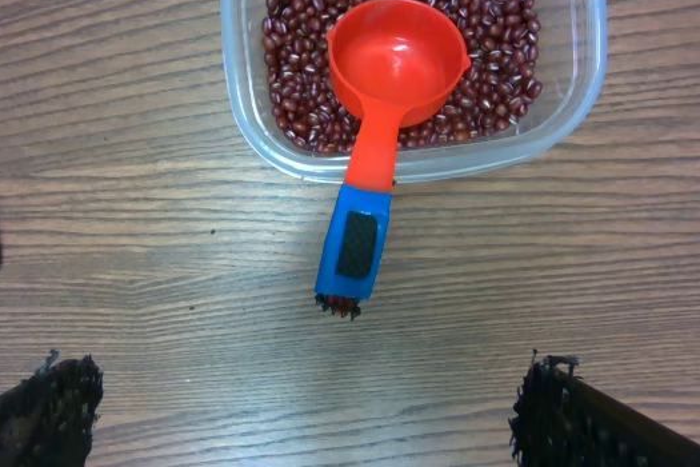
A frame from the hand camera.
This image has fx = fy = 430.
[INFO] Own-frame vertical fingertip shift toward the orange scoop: up
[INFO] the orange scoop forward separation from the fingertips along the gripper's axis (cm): 17.0
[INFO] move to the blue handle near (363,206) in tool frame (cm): right 2.0, up 0.5, forward 9.2
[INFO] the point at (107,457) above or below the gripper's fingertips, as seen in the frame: below
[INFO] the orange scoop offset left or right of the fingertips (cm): right 4.3
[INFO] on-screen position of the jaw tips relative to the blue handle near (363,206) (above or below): below
